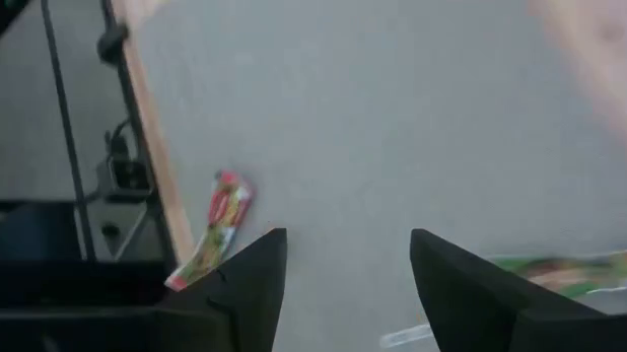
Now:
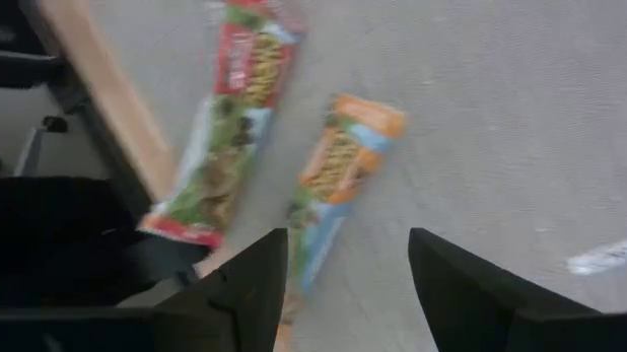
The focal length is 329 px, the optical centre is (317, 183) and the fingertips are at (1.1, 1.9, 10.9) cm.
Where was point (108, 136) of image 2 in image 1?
[168, 237]
